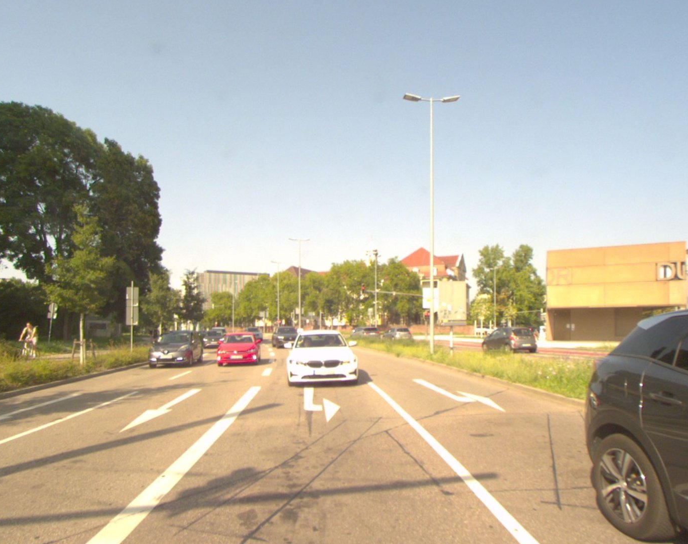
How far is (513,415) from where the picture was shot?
8.10 metres

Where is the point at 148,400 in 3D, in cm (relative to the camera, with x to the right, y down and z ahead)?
(-477, 310, 1051)

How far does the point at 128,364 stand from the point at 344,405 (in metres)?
13.7

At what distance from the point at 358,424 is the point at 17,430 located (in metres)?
6.01

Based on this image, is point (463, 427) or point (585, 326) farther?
point (585, 326)

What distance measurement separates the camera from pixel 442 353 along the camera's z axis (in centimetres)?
2152

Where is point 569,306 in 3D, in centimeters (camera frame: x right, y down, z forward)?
(1807, 290, 3837)

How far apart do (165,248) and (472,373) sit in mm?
33441

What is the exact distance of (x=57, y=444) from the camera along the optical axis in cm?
644

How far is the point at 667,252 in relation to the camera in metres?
36.4

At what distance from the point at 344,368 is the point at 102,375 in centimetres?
960

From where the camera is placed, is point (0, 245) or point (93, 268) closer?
point (93, 268)

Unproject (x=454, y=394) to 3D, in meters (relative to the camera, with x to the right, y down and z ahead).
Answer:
(2.55, 2.87, 10.64)

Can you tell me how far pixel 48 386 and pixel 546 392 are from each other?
1349 cm

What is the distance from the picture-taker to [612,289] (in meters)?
37.4

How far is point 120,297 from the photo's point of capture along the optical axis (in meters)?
39.1

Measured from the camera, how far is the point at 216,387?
12.7 m

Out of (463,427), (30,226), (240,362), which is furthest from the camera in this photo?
(30,226)

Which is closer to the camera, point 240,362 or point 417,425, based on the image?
point 417,425

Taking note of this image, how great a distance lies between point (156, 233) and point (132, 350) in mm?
18553

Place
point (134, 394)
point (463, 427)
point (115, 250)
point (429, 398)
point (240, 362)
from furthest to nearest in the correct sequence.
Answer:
point (115, 250) > point (240, 362) > point (134, 394) > point (429, 398) > point (463, 427)

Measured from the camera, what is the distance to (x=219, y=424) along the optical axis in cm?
767

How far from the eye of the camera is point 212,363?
21851mm
